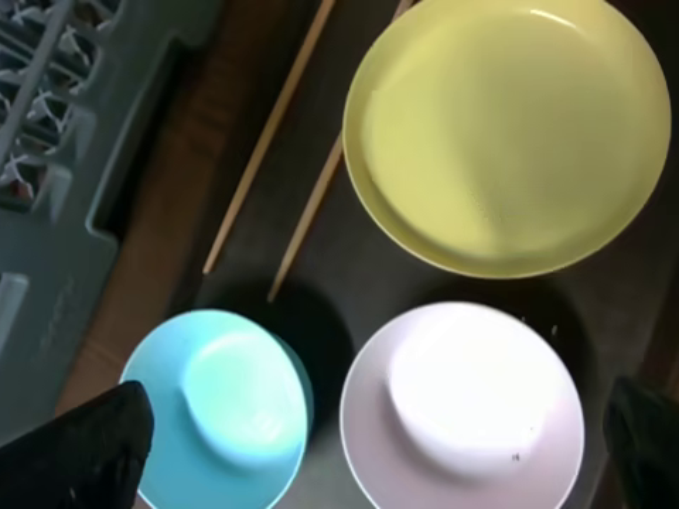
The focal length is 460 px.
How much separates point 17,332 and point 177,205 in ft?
0.415

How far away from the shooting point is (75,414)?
0.083m

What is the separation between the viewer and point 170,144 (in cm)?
34.6

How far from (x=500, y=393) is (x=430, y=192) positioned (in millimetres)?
127

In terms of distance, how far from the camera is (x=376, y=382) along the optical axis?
0.256 meters

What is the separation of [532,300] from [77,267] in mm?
297

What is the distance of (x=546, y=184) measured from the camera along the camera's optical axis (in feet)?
0.871

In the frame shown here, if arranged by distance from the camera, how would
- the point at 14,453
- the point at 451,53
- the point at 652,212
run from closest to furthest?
the point at 14,453, the point at 652,212, the point at 451,53

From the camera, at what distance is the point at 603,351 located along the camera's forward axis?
0.818 ft

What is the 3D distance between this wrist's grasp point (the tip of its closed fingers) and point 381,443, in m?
0.177

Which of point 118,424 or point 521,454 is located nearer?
point 118,424

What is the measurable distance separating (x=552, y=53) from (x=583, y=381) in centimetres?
19.6

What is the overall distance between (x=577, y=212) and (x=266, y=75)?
22.7 cm

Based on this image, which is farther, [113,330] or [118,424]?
[113,330]

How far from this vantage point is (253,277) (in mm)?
313

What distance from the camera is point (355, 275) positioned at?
0.294 m

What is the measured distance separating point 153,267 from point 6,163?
0.363 ft

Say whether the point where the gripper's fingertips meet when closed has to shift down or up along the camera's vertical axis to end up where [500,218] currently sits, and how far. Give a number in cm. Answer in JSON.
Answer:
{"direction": "up", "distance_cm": 5.6}

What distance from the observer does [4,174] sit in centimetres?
25.9

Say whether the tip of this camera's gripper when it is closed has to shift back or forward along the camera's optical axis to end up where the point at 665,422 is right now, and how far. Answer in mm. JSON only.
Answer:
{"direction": "back", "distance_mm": 24}

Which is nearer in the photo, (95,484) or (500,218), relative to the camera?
(95,484)

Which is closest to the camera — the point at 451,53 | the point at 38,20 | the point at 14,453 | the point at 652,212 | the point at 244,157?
the point at 14,453

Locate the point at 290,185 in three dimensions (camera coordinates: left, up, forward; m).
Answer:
(0.032, 0.046, 0.313)

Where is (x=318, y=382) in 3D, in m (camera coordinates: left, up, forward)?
(0.012, -0.081, 0.292)

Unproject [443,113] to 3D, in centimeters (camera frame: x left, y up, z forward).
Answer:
(-6.7, 9.0, 28.9)

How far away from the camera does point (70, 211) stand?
0.301 m

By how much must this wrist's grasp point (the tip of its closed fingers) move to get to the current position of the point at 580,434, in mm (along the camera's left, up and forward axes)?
(-107, -50, 112)
